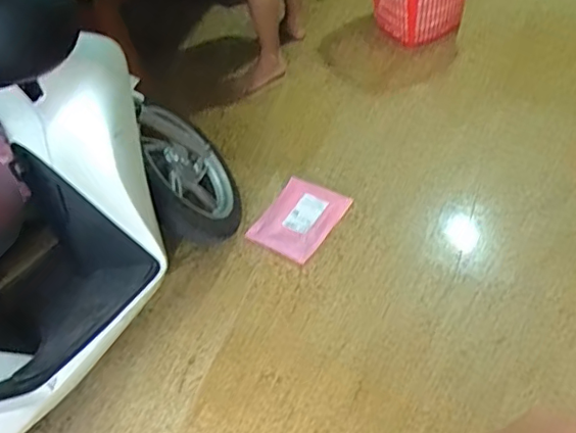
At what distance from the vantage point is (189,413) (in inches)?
63.84

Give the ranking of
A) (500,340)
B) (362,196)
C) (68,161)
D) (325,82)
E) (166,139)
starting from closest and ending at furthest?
(68,161)
(500,340)
(166,139)
(362,196)
(325,82)

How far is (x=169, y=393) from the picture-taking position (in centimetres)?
166.8

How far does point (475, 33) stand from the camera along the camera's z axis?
236.5cm

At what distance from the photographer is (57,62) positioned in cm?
118.7

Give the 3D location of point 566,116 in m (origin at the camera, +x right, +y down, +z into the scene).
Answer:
(0.992, -0.355, 2.029)

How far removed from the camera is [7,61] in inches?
43.94

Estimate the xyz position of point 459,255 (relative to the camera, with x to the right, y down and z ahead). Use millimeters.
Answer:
(529, 122, 1775)

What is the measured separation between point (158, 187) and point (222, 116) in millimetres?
678

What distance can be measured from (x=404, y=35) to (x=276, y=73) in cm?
54.7

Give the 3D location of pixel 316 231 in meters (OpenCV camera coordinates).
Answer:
(0.094, 0.049, 1.924)

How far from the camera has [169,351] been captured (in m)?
1.750

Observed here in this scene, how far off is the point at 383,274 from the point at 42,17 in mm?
1171

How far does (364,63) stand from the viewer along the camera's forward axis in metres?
2.394

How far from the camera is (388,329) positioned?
1.673 meters

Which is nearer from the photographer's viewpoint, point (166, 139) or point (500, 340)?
point (500, 340)

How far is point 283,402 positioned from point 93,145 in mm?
838

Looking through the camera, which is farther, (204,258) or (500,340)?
(204,258)

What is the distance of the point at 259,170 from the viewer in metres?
2.097

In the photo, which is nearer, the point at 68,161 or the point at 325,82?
the point at 68,161

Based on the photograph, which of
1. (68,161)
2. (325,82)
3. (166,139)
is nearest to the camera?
(68,161)

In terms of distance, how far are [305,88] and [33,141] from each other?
4.040 feet

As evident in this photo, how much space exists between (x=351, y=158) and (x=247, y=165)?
0.381 m
